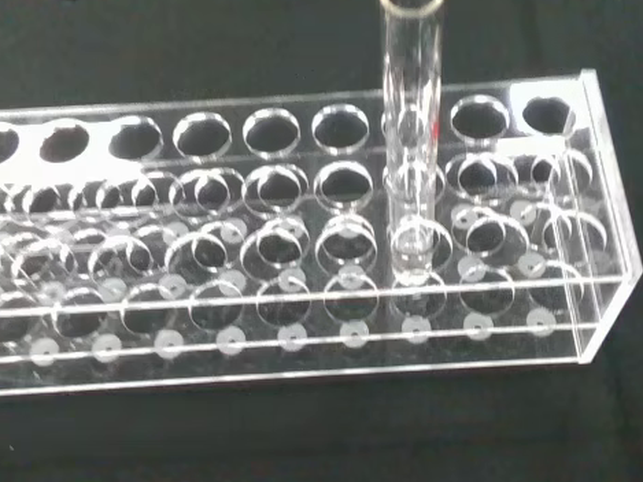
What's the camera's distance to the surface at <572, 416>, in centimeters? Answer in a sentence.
In this image, the depth of the surface at <572, 416> is roughly 30.1 centimeters.

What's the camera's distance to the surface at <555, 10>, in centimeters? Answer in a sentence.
In this image, the depth of the surface at <555, 10> is roughly 40.1 centimeters.

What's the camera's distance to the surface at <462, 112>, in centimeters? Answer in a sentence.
In this image, the depth of the surface at <462, 112> is roughly 29.1 centimeters.

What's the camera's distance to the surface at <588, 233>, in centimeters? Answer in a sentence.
In this image, the depth of the surface at <588, 233> is roughly 26.7 centimeters.

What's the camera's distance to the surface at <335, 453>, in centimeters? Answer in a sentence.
In this image, the depth of the surface at <335, 453> is roughly 30.1 centimeters.

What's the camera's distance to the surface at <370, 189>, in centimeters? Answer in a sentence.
In this image, the depth of the surface at <370, 189> is roughly 29.0 centimeters.

